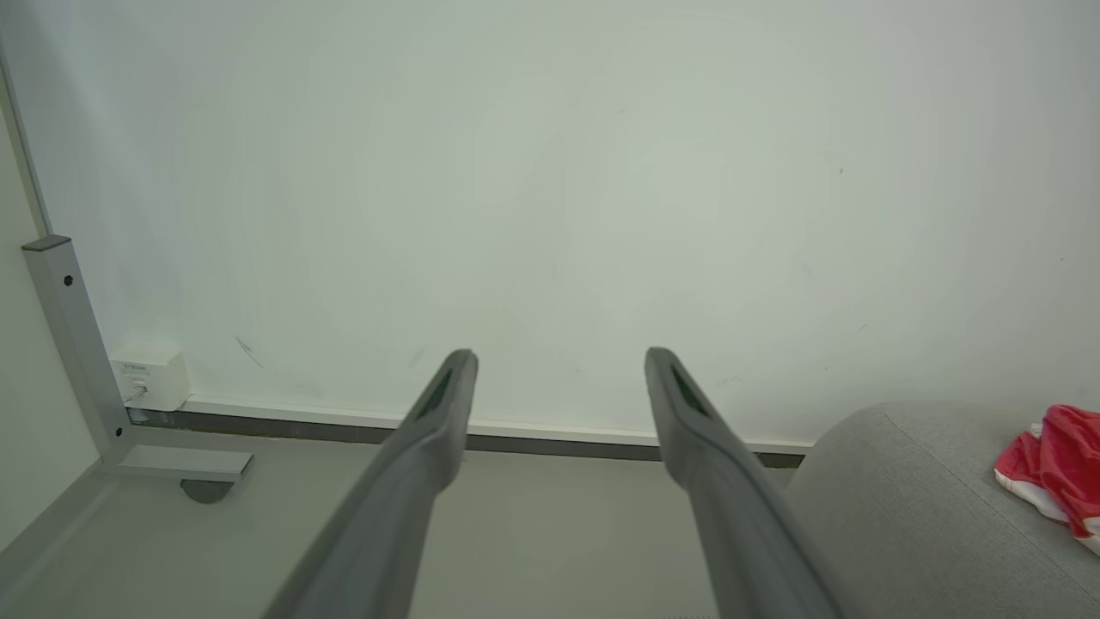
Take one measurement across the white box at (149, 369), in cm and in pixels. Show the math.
True size ≈ 10.7 cm
Edges: (143, 344), (161, 410)
Size in pixels = √((161 − 143)² + (410 − 344)²) = 68 px
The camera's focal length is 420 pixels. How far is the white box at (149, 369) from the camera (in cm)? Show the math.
Distance from the camera = focal length × true size ÷ size in pixels = 420 × 10.7 ÷ 68 = 66.1 cm
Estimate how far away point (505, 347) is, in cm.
71.1
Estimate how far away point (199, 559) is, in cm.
53.4
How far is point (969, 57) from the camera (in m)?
0.56
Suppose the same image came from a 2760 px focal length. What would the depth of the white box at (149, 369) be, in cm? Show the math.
Distance from the camera = focal length × true size ÷ size in pixels = 2760 × 10.7 ÷ 68 = 434.3 cm
